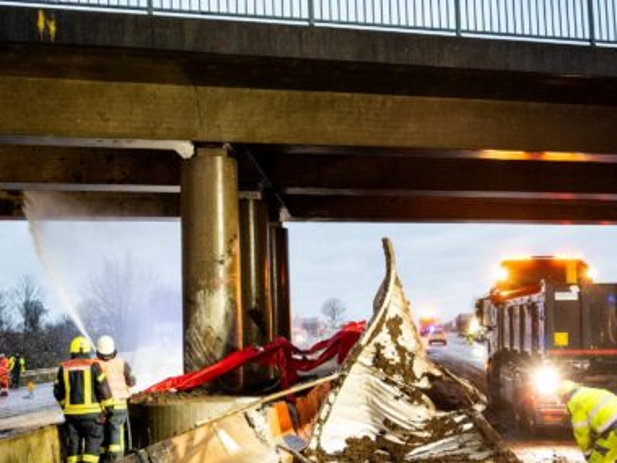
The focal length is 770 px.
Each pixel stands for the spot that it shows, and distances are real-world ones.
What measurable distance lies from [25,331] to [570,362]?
44.4 m

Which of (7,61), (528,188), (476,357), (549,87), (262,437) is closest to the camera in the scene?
(262,437)

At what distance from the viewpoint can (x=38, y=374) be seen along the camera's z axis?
3626cm

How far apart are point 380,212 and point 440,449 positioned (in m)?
12.2

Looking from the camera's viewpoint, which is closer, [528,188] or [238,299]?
[238,299]

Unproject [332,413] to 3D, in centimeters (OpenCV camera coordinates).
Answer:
(30, 227, 960)

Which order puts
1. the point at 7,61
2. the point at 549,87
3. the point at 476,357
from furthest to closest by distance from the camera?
the point at 476,357 → the point at 549,87 → the point at 7,61

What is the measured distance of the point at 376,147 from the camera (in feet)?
43.9

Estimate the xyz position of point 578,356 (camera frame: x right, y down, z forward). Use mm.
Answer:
(4312, 1989, 12376)

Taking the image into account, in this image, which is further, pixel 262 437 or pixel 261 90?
pixel 261 90

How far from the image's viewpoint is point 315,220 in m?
22.5

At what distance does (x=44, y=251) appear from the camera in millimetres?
24529

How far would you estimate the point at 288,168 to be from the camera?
16.9m

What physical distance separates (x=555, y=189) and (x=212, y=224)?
8.14 metres

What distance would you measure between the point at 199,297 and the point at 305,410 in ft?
8.40

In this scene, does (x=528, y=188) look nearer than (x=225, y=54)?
No

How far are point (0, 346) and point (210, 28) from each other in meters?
33.6

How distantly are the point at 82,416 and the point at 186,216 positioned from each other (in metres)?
5.54

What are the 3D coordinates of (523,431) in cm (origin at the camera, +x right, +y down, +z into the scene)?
(358, 333, 1289)

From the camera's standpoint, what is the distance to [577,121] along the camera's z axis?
561 inches

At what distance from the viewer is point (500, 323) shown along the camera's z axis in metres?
16.6

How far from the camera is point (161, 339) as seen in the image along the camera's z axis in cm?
5607

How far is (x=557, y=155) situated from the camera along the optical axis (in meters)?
14.3
